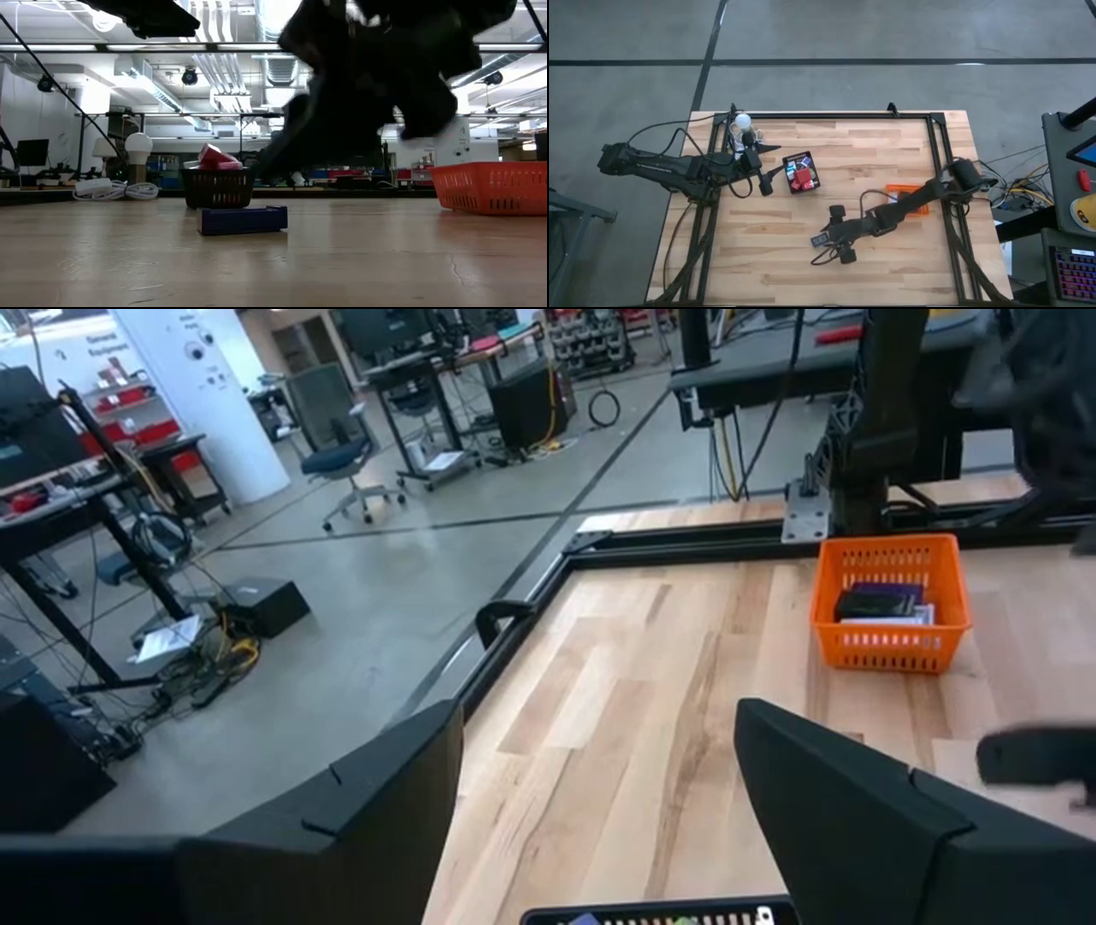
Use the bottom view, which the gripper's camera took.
the spot at pixel (346, 680) range from camera = 8.4ft.
front-most of the spot at pixel (393, 446), the orange tray near (888, 603) = The orange tray near (888, 603).
d(the spot at pixel (114, 578), the spot at pixel (449, 756)) = 14.1ft.
the spot at pixel (732, 760) camera depth = 1.4ft.
